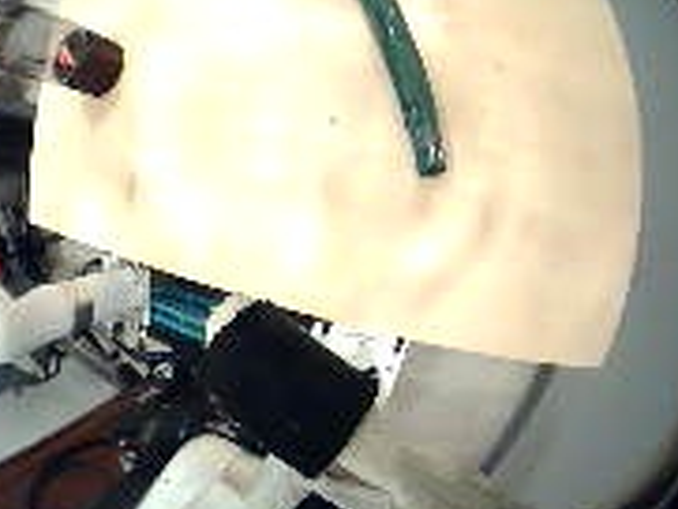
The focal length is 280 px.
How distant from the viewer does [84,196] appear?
0.395 meters

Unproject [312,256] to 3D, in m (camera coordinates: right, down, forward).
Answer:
(-0.032, 0.003, 0.366)

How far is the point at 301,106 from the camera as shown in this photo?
0.334 m

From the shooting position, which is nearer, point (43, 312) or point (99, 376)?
point (43, 312)

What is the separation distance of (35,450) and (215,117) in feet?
5.450

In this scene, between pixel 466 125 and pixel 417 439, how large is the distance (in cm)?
127.2

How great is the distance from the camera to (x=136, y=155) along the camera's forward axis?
0.368m

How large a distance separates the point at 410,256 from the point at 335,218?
0.100 metres

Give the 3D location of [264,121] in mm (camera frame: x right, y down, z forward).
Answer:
(-90, -175, 341)

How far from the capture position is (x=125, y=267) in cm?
44.0

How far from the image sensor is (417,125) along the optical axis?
299 millimetres

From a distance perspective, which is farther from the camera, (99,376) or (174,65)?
(99,376)

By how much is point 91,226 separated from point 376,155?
52.3 centimetres

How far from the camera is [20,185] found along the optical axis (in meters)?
1.267

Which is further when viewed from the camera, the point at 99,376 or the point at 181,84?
the point at 99,376

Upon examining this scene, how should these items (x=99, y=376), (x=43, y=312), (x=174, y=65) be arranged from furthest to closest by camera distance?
(x=99, y=376) → (x=174, y=65) → (x=43, y=312)

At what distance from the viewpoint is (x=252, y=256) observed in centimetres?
37.5

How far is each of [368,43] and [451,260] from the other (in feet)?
0.917

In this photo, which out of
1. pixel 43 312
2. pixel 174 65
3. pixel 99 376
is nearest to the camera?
pixel 43 312

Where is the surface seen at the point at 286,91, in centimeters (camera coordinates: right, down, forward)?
(-5.6, -21.1, 33.2)

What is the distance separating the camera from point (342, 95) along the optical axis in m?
0.327

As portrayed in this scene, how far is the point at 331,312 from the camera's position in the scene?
375mm

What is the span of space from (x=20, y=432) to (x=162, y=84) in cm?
173.6
